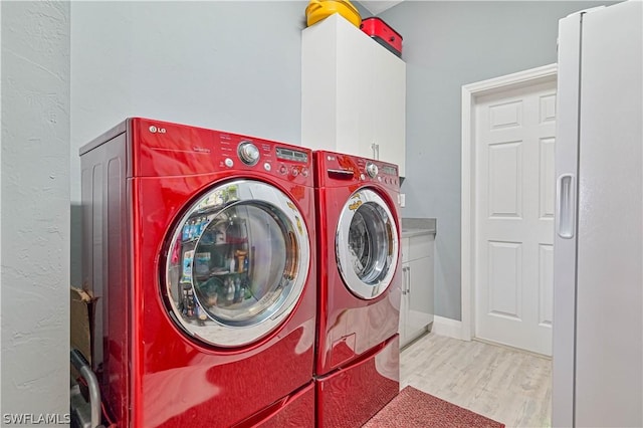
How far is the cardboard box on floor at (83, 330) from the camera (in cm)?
113.5
